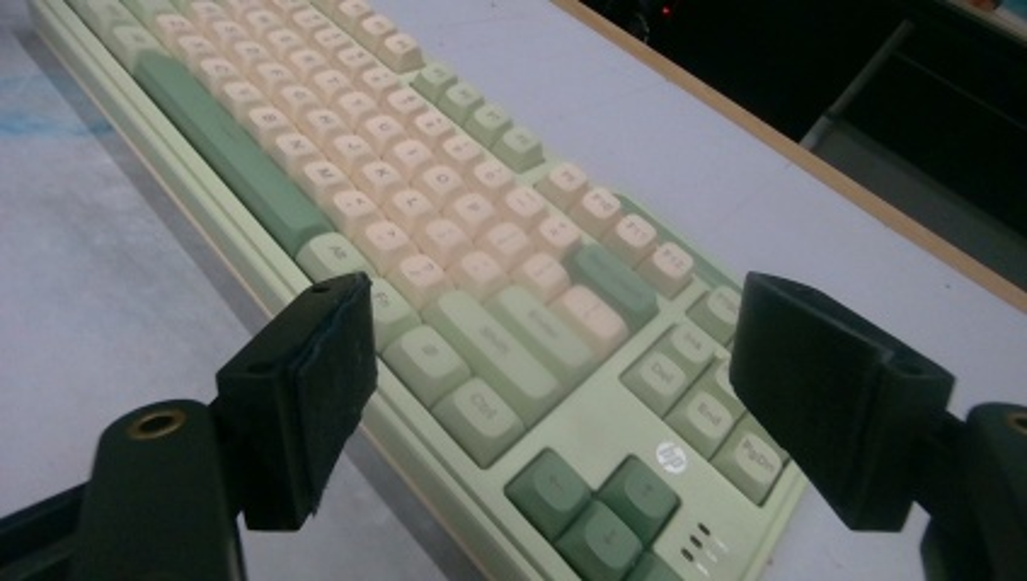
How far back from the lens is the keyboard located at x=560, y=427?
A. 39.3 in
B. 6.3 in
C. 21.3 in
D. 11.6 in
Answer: B.
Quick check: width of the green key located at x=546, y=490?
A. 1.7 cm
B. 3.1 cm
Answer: A.
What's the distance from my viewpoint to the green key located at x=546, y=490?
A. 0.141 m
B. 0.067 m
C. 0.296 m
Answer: A.
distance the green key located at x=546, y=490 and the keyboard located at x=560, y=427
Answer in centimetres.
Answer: 2.4 cm
